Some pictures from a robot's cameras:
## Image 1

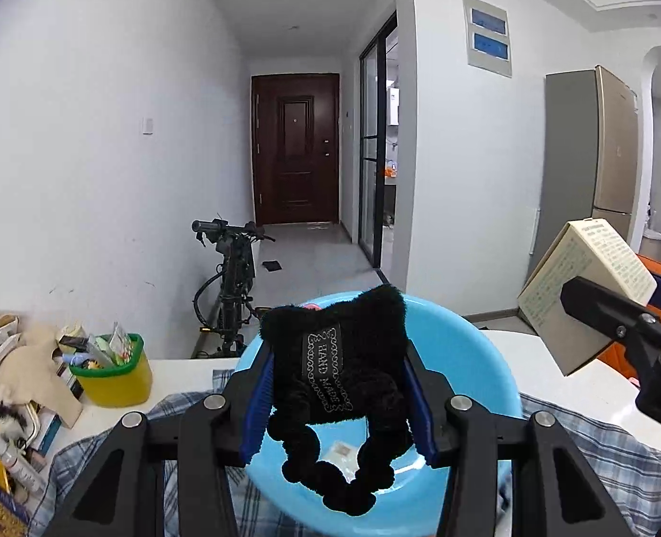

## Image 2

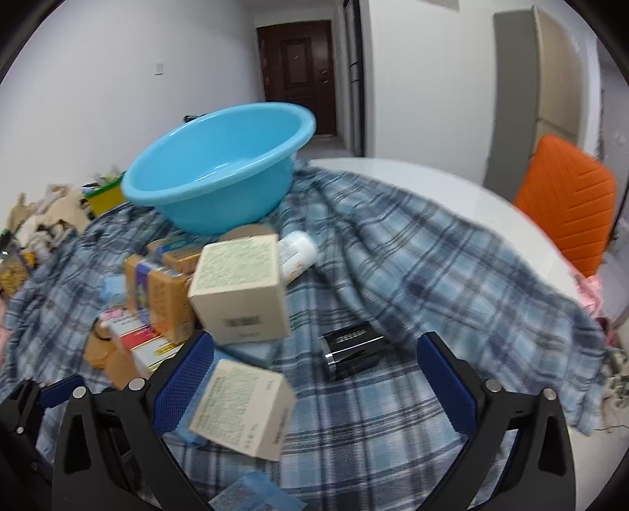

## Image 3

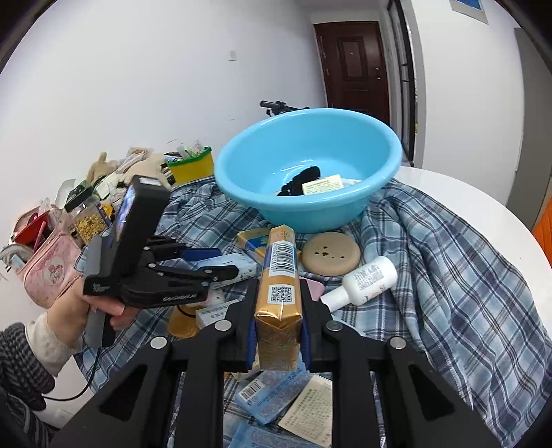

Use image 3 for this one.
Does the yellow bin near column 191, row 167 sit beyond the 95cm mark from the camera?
No

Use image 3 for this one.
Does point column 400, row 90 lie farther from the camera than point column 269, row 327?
Yes

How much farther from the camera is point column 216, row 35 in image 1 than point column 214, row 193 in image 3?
110.3cm

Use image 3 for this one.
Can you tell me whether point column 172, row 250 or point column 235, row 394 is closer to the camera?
Point column 235, row 394

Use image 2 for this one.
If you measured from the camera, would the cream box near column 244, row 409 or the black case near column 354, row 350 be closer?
The cream box

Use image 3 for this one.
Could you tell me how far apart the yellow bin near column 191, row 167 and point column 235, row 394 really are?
~57.4cm

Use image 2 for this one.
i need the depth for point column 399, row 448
~12.0cm

